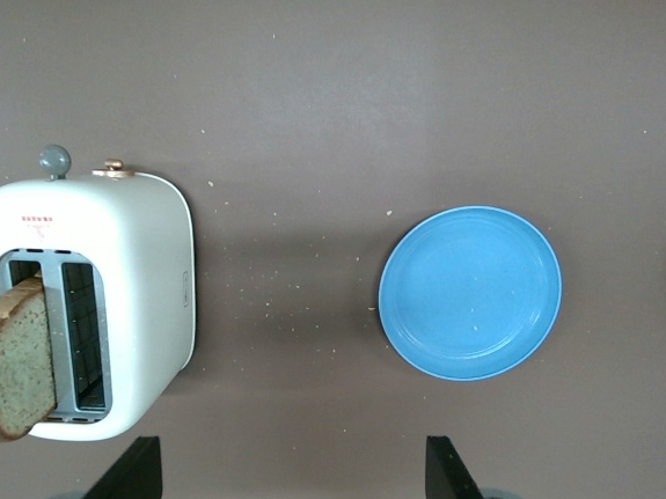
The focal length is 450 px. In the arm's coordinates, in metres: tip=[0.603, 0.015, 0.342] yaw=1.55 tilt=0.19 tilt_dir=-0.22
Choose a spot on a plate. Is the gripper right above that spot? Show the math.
Plate: pixel (470, 288)
Going straight down, the gripper lands at: (325, 247)
Error right in the picture ≈ 0.163 m
Error up in the picture ≈ -0.048 m
Picture right, in the arm's axes = (cos(yaw), sin(yaw)) = (cos(1.55), sin(1.55)) = (0.021, 1.000)
Picture up, in the arm's axes = (-sin(yaw), cos(yaw)) = (-1.000, 0.021)
Move = error right × picture right + error up × picture up = 0.163 × (0.021, 1.000) + (-0.048) × (-1.000, 0.021) = (0.051, 0.162) m
Target = tip + move = (0.603, 0.015) + (0.051, 0.162) = (0.654, 0.177) m
Distance to move = √(0.051² + 0.162²) = 0.170 m
Lined up (within 0.02 m)? 0.170 ≥ 0.02, so no
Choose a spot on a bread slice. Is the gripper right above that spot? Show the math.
Bread slice: pixel (4, 380)
Going straight down, the gripper lands at: (325, 247)
Error right in the picture ≈ -0.222 m
Error up in the picture ≈ -0.049 m
Picture right, in the arm's axes = (cos(yaw), sin(yaw)) = (cos(1.55), sin(1.55)) = (0.021, 1.000)
Picture up, in the arm's axes = (-sin(yaw), cos(yaw)) = (-1.000, 0.021)
Move = error right × picture right + error up × picture up = -0.222 × (0.021, 1.000) + (-0.049) × (-1.000, 0.021) = (0.044, -0.223) m
Target = tip + move = (0.603, 0.015) + (0.044, -0.223) = (0.647, -0.208) m
Distance to move = √(0.044² + (-0.223)²) = 0.227 m
Lined up (within 0.02 m)? 0.227 ≥ 0.02, so no
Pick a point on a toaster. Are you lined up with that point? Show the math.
Toaster: pixel (107, 233)
Going straight down, the gripper lands at: (325, 247)
Error right in the picture ≈ -0.162 m
Error up in the picture ≈ 0.047 m
Picture right, in the arm's axes = (cos(yaw), sin(yaw)) = (cos(1.55), sin(1.55)) = (0.021, 1.000)
Picture up, in the arm's axes = (-sin(yaw), cos(yaw)) = (-1.000, 0.021)
Move = error right × picture right + error up × picture up = -0.162 × (0.021, 1.000) + 0.047 × (-1.000, 0.021) = (-0.050, -0.161) m
Target = tip + move = (0.603, 0.015) + (-0.050, -0.161) = (0.553, -0.146) m
Distance to move = √((-0.050)² + (-0.161)²) = 0.169 m
Lined up (within 0.02 m)? 0.169 ≥ 0.02, so no
